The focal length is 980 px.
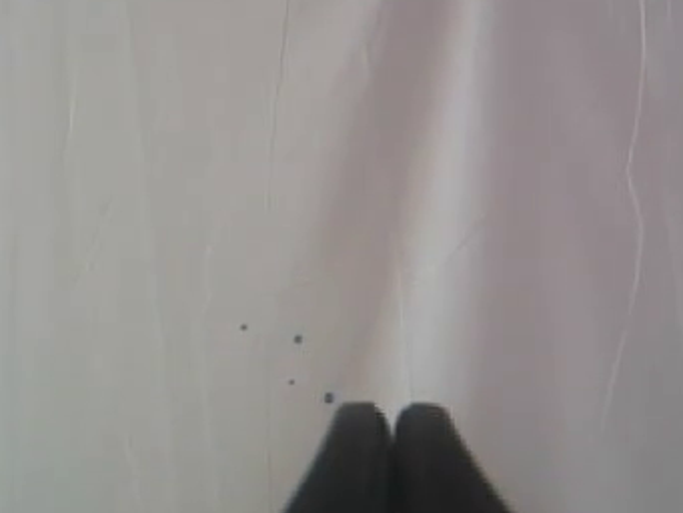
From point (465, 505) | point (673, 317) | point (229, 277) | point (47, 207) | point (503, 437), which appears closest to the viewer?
point (465, 505)

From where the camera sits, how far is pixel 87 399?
105.1 cm

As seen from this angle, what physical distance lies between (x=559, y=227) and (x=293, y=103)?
0.954 ft

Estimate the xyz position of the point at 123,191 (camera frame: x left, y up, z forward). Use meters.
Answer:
(0.229, 0.069, 1.042)

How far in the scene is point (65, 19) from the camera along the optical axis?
1.083m

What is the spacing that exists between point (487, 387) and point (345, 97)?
0.996 ft

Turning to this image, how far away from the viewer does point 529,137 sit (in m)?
0.859

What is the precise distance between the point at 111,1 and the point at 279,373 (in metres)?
0.440

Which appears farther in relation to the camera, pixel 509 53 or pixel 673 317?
pixel 509 53

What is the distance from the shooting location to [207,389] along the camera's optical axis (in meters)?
0.993

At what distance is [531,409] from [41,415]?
53.3cm

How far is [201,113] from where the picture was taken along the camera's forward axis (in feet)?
3.301

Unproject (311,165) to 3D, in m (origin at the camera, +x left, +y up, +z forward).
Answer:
(0.029, 0.088, 0.952)

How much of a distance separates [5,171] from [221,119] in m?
0.279

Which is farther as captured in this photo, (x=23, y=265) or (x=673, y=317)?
(x=23, y=265)

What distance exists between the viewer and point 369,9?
0.932 m

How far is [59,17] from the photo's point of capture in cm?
108.7

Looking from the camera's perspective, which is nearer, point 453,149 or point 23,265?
point 453,149

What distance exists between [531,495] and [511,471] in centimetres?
2.5

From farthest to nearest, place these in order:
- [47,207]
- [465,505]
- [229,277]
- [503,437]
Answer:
1. [47,207]
2. [229,277]
3. [503,437]
4. [465,505]

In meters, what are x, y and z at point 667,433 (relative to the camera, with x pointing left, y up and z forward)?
(-0.266, -0.144, 0.805)

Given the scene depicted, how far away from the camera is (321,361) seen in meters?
0.943

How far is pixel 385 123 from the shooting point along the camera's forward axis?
922 mm
